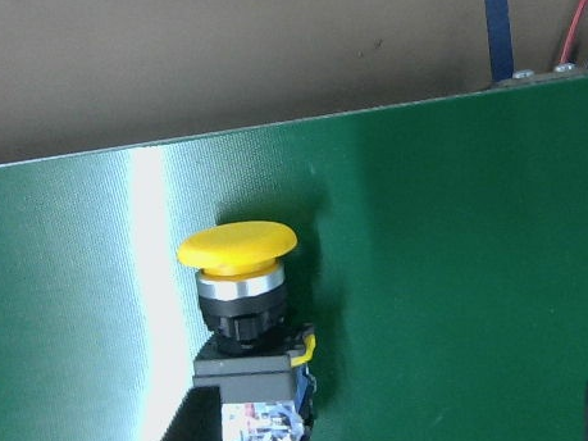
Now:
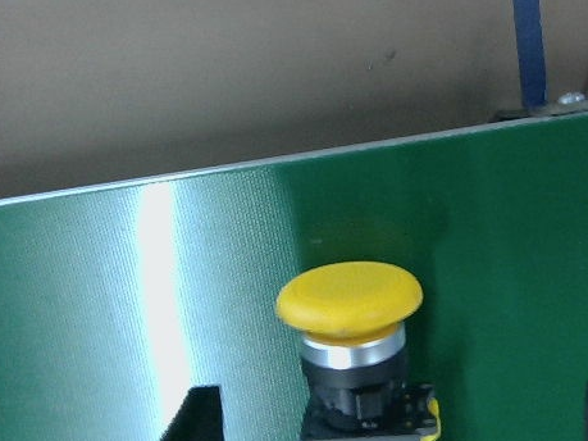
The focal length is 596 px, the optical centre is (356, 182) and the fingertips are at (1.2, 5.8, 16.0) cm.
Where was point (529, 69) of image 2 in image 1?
[499, 56]
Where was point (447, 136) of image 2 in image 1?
[418, 104]
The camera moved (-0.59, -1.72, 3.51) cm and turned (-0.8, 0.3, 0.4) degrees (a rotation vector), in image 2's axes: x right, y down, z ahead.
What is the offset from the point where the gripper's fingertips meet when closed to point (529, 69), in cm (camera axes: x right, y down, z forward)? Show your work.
In image 1: (499, 56)
Lens distortion: small
Corrected for the turn = (499, 56) rotated by (0.8, -0.3, -0.4) degrees = (495, 46)
Parallax in x = 495 − 529 = -34 px
Pixels from centre = 495 − 356 = 139 px
Depth = (focal length × move right − pixels from centre × move ahead) / parallax = (596 × (-0.59) − 139 × 3.51) / (-34) = (-351.64 − 487.89) / (-34) = -839.53 / (-34) = 24.7 cm
Right of the camera = (x − centre x) × depth / focal length = (529 − 356) × 24.7 / 596 = 7.2 cm
Down from the camera = (y − centre y) × depth / focal length = (69 − 182) × 24.7 / 596 = -4.7 cm
From the fingertips = (right, down, depth) − fingertips = (7.2, -4.7, 24.7) − (1.2, 5.8, 16.0) = (6.0, -10.5, 8.7) cm
Between the fingers? no
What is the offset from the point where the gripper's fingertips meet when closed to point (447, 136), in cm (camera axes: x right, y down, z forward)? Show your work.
In image 1: (418, 104)
Lens distortion: small
Corrected for the turn = (418, 104) rotated by (0.8, -0.3, -0.4) degrees = (414, 95)
Parallax in y = 95 − 136 = -41 px
Pixels from centre = 95 − 182 = -87 px
Depth = (focal length × move down − pixels from centre × move ahead) / parallax = (596 × (-1.72) − (-87) × 3.51) / (-41) = (-1025.12 − (-305.37)) / (-41) = -719.75 / (-41) = 17.6 cm
Right of the camera = (x − centre x) × depth / focal length = (447 − 356) × 17.6 / 596 = 2.7 cm
Down from the camera = (y − centre y) × depth / focal length = (136 − 182) × 17.6 / 596 = -1.4 cm
From the fingertips = (right, down, depth) − fingertips = (2.7, -1.4, 17.6) − (1.2, 5.8, 16.0) = (1.5, -7.2, 1.6) cm
Between the fingers? no
